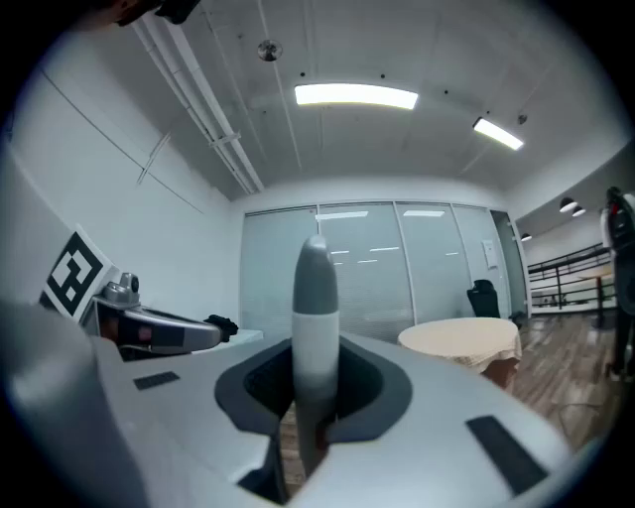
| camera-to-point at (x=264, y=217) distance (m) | 2.0 |
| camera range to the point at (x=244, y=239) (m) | 1.9 |
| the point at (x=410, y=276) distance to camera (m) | 1.7 |
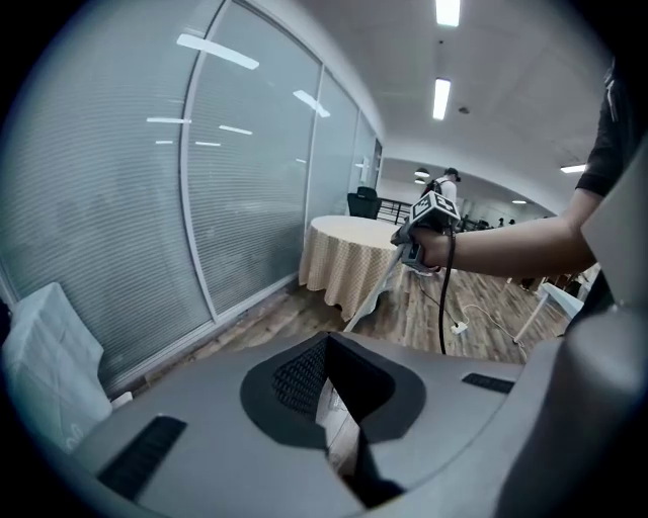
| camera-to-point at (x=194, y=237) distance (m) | 0.7 |
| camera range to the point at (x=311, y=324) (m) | 1.2 |
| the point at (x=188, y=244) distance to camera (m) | 0.7 |
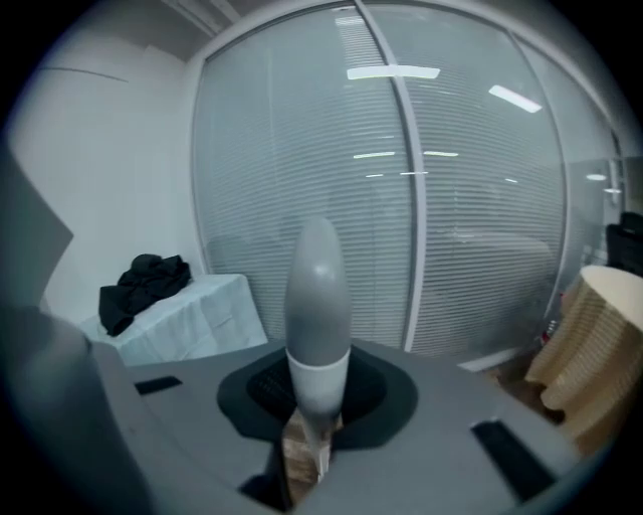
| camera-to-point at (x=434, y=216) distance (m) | 0.5 |
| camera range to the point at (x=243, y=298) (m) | 0.7 |
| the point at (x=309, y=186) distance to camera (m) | 0.6 |
